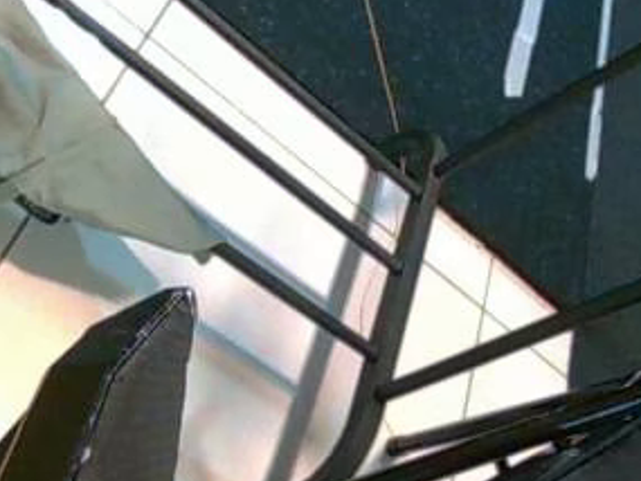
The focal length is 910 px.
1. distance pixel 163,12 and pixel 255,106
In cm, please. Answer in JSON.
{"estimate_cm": 15.2}
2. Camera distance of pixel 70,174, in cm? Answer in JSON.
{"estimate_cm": 74.3}
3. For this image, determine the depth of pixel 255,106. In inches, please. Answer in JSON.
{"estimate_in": 43.3}
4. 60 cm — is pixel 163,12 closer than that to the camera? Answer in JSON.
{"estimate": false}
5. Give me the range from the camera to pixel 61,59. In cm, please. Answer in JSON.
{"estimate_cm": 75.5}
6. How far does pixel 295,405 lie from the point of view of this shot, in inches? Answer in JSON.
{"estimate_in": 39.6}
